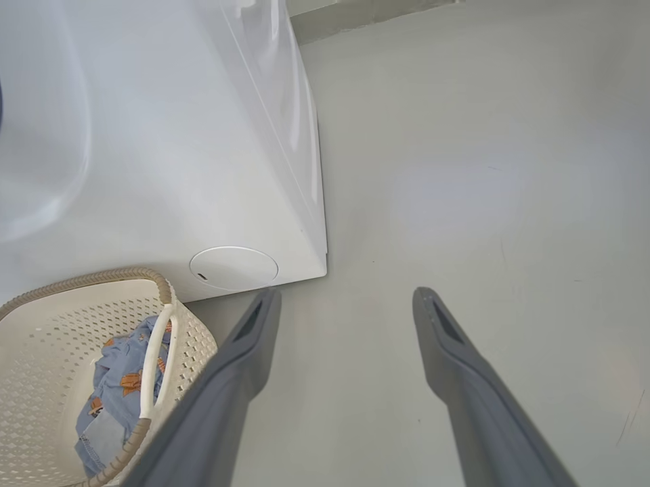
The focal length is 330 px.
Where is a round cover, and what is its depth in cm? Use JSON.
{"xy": [233, 269], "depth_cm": 41.7}
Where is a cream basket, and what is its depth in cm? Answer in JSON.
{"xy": [37, 325], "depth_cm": 41.9}
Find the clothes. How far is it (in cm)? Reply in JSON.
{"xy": [120, 378], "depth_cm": 40.9}
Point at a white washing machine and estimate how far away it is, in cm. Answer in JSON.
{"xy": [140, 134], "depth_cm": 25.1}
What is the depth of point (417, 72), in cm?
68.1
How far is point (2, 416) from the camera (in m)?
0.38
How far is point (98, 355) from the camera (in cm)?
48.3
